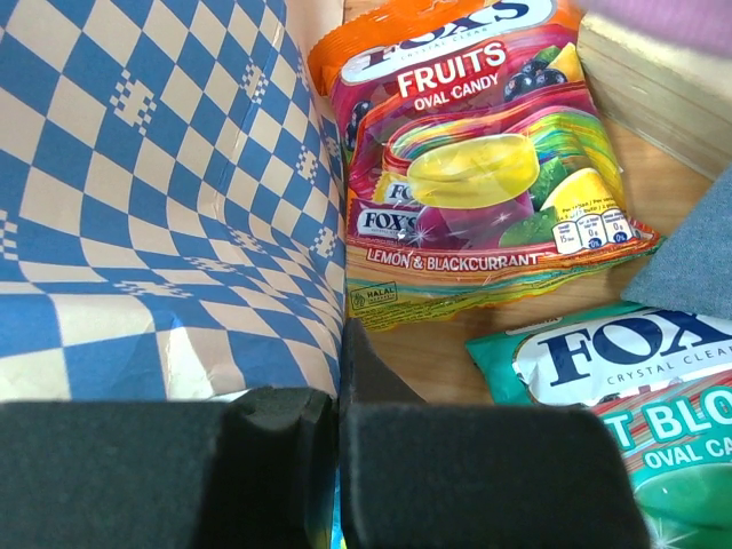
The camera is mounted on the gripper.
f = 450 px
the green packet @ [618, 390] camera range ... 14.7 centimetres
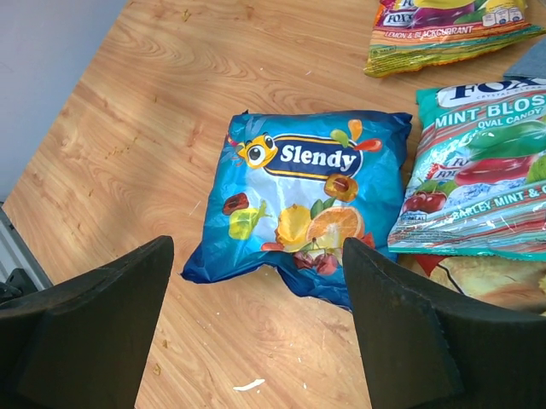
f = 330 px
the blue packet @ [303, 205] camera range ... 27.8 centimetres
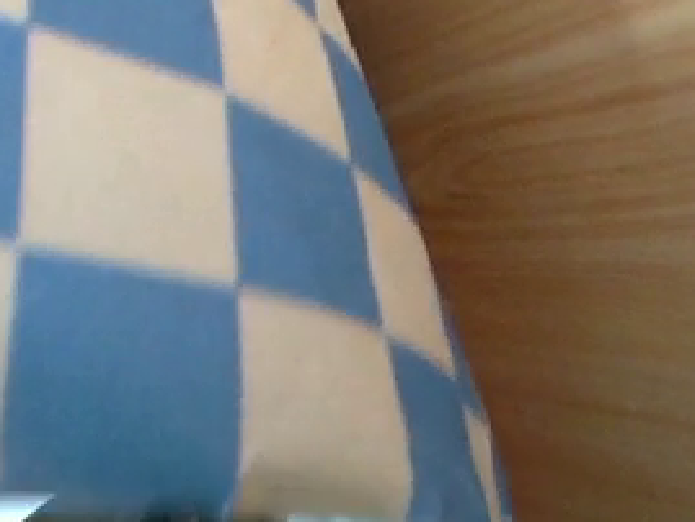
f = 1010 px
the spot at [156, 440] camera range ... 6.6 centimetres
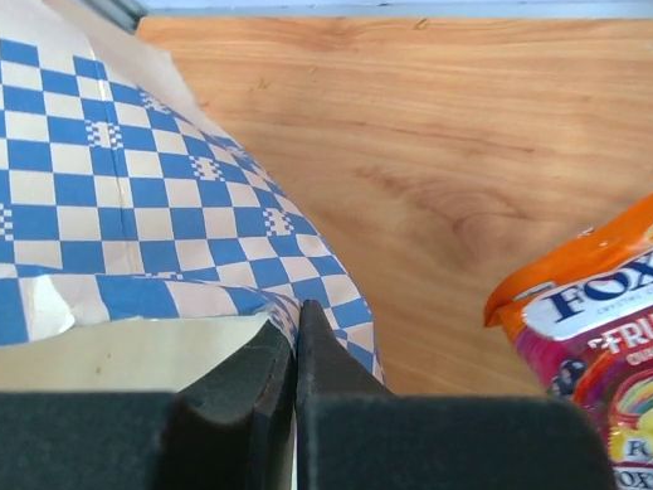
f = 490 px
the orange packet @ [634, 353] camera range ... 22.2 centimetres
